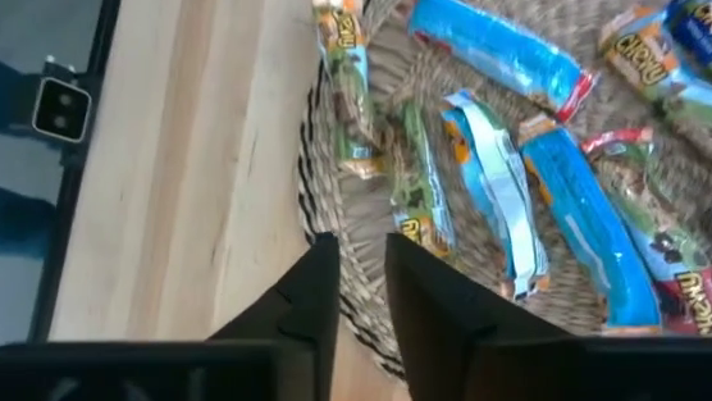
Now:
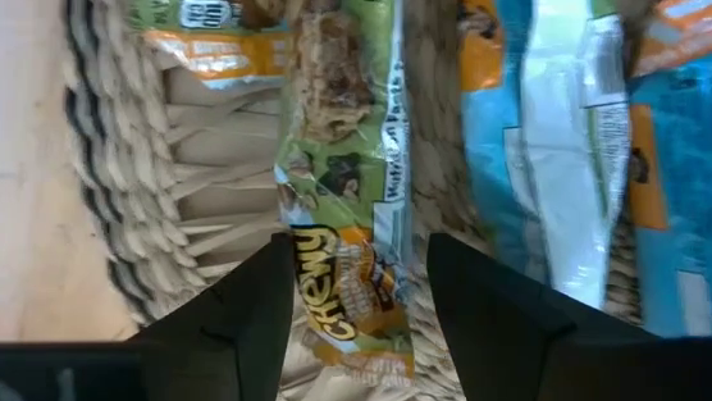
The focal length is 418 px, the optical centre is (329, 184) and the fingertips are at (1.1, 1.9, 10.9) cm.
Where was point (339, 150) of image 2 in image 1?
[414, 188]
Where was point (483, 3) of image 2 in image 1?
[456, 133]
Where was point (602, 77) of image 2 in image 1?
[507, 149]
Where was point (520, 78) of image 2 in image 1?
[477, 155]
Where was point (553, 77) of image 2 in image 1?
[488, 152]
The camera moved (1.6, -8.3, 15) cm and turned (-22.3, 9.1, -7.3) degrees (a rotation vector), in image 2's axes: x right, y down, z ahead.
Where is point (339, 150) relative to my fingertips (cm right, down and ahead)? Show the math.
Same point in image 1: (414, 188)
Lens distortion: small
Corrected for the turn = (414, 188) rotated by (22.3, -9.1, 7.3) degrees = (359, 26)
Disparity in y = 26 - 150 = -124 px
Pixels from centre = 26 - 184 = -158 px
Depth = (focal length × move down - pixels from centre × move ahead) / disparity = (418 × (-8.3) - (-158) × 15) / (-124) = (-3469.4 - (-2370)) / (-124) = -1099.4 / (-124) = 8.9 cm
Right of the camera = (x - centre x) × depth / focal length = (339 - 329) × 8.9 / 418 = 0.2 cm
Down from the camera = (y - centre y) × depth / focal length = (150 - 184) × 8.9 / 418 = -0.7 cm
From the fingertips = (right, down, depth) - fingertips = (0.2, -0.7, 8.9) - (1.1, 1.9, 10.9) = (-0.9, -2.6, -2.0) cm
Would the fingertips close on that exact spot? no
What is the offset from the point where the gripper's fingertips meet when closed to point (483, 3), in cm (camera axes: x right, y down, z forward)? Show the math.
Same point in image 1: (456, 133)
Lens distortion: small
Corrected for the turn = (456, 133) rotated by (22.3, -9.1, 7.3) degrees = (414, -29)
Disparity in x = 414 - 483 = -69 px
Pixels from centre = 414 - 329 = 85 px
Depth = (focal length × move right - pixels from centre × move ahead) / disparity = (418 × 1.6 - 85 × 15) / (-69) = (668.8 - 1275) / (-69) = -606.2 / (-69) = 8.8 cm
Right of the camera = (x - centre x) × depth / focal length = (483 - 329) × 8.8 / 418 = 3.2 cm
Down from the camera = (y - centre y) × depth / focal length = (3 - 184) × 8.8 / 418 = -3.8 cm
From the fingertips = (right, down, depth) - fingertips = (3.2, -3.8, 8.8) - (1.1, 1.9, 10.9) = (2.1, -5.7, -2.1) cm
Would the fingertips close on that exact spot? no
